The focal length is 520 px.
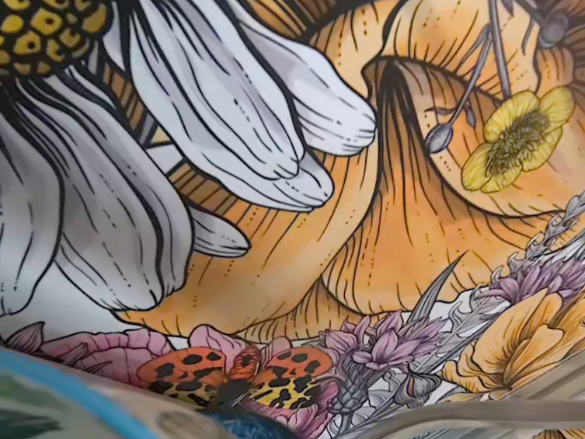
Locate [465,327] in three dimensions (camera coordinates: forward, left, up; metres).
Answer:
(0.404, -0.142, -0.083)

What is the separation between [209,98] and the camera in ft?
0.73

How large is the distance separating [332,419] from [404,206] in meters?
0.24

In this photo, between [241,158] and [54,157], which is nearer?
[54,157]

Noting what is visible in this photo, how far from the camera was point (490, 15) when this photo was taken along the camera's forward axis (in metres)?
0.23

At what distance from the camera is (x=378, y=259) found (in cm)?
31.5

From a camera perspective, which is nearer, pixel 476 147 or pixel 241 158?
pixel 241 158

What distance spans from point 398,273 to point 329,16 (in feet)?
0.54

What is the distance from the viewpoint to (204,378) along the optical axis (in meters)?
0.35

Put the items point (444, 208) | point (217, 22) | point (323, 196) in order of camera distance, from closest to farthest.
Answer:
point (217, 22) → point (323, 196) → point (444, 208)

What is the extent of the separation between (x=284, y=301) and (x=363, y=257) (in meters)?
0.05

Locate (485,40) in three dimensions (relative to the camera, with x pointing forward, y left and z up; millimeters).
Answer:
(239, -86, 70)

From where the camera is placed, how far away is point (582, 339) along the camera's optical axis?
1.614ft

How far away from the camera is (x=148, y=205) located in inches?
9.68

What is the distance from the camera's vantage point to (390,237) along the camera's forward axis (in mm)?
305

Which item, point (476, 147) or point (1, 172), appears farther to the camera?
point (476, 147)

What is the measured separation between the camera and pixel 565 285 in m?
0.40

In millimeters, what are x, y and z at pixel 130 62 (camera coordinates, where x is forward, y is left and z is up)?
(206, 56, 48)

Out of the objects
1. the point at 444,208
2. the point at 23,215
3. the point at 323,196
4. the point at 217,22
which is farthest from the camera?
the point at 444,208

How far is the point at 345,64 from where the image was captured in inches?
8.99

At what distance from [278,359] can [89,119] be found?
0.20 metres

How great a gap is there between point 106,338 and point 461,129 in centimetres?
21.7
